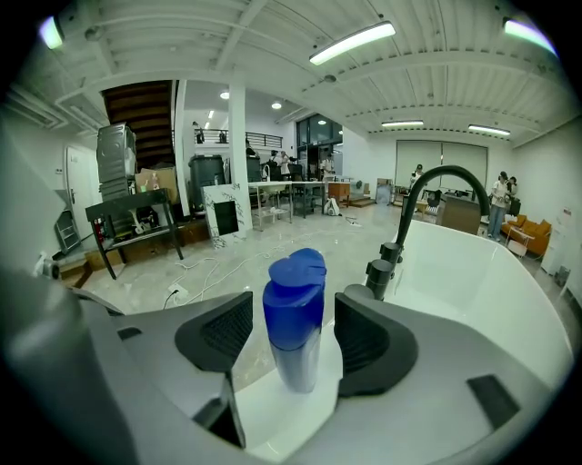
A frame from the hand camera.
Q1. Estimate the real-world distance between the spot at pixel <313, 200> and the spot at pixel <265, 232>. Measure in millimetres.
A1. 1619 mm.

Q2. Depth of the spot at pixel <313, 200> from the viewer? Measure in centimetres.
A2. 327.4 cm.

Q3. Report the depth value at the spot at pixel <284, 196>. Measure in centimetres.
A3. 356.0 cm.

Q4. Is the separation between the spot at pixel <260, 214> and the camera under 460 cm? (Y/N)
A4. Y.

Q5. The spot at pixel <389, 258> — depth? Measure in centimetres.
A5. 27.2 cm.

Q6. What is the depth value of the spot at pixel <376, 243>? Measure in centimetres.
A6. 169.8 cm.

